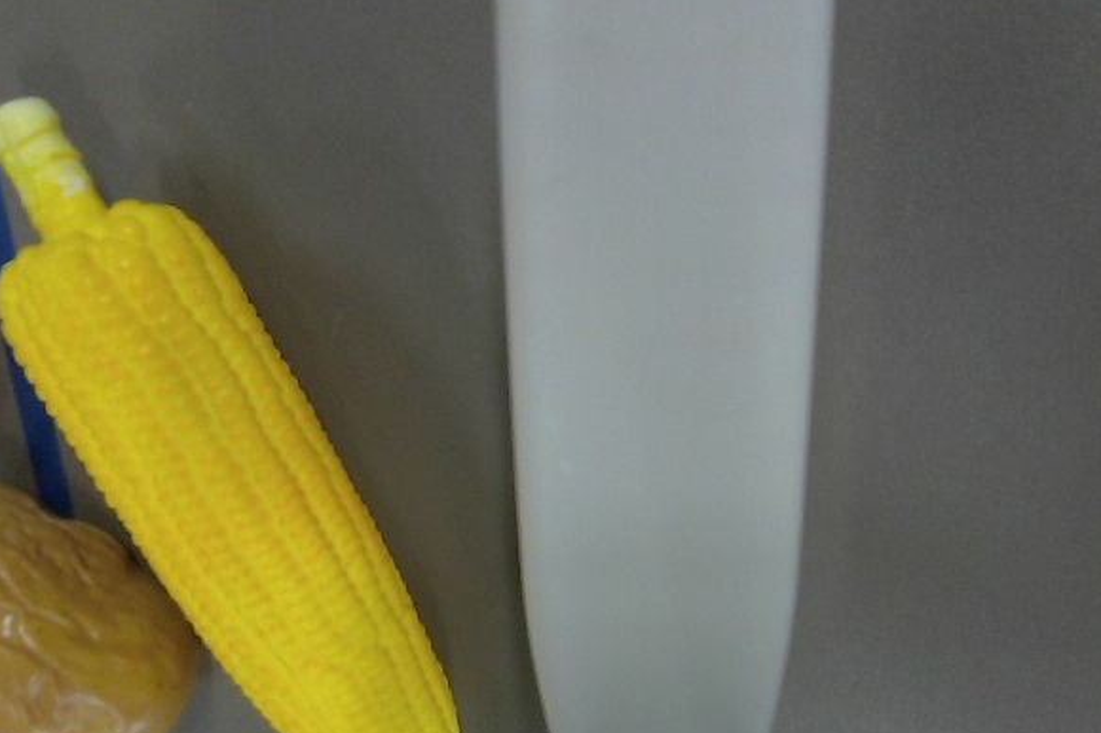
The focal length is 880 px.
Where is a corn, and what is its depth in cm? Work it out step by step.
Pixel: (215, 515)
Edge pixels: (134, 540), (321, 427)
Size in pixels = √((321 − 134)² + (540 − 427)²) = 218 px
Actual size ≈ 4.8 cm
Depth = focal length × actual size / size in pixels = 880 × 4.8 / 218 = 19.4 cm
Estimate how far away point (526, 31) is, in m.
0.153
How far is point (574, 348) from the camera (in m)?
0.166
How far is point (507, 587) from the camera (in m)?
0.235
